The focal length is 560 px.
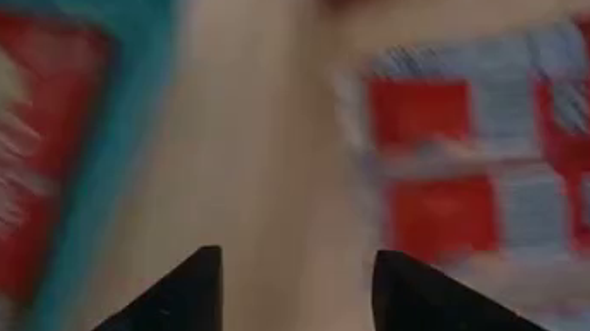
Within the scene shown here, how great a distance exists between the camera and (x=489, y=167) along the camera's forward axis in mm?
251

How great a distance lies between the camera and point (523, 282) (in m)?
0.278

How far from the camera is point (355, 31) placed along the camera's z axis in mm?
291

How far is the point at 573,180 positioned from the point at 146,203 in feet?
0.631

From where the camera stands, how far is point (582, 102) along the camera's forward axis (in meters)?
0.263

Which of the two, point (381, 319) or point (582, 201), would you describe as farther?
point (582, 201)

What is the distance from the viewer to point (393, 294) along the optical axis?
0.093m

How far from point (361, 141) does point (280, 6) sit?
87 mm

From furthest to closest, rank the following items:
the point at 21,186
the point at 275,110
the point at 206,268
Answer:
the point at 275,110
the point at 21,186
the point at 206,268

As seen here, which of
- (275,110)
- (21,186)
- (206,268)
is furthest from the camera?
(275,110)

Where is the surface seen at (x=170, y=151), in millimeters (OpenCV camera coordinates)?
(-61, -7, 267)

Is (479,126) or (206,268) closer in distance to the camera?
(206,268)

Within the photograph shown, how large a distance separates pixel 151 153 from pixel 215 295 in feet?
0.610

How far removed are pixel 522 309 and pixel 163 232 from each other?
0.177 m

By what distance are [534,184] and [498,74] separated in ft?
0.174

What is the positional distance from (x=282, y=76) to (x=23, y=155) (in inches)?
5.03

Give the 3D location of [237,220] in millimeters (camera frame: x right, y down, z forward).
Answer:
(-28, 26, 265)

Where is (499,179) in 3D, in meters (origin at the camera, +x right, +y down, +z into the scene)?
(0.088, 0.006, 0.248)

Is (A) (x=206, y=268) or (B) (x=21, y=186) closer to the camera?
(A) (x=206, y=268)

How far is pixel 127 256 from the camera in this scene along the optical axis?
0.254m

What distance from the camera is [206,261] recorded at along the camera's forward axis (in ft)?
0.317

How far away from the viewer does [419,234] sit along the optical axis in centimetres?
24.1

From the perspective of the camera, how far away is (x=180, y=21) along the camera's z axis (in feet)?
0.914
